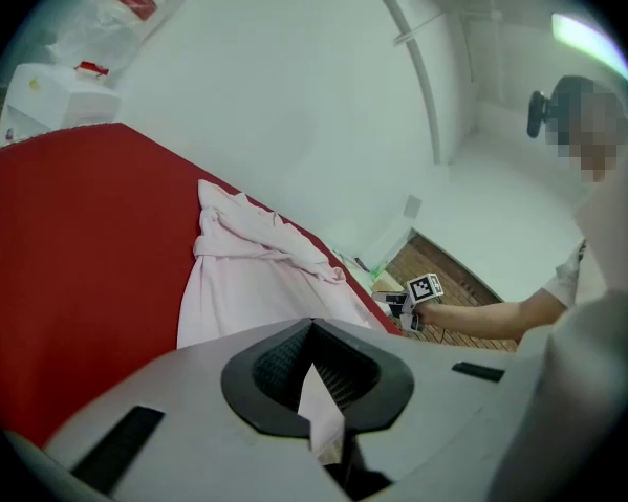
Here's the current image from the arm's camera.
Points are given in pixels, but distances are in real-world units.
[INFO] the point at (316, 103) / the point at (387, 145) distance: 59 cm
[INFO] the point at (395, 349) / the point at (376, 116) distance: 108 cm
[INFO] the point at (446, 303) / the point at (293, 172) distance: 167 cm
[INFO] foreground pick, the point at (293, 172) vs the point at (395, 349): the point at (395, 349)
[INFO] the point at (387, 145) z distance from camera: 87 cm
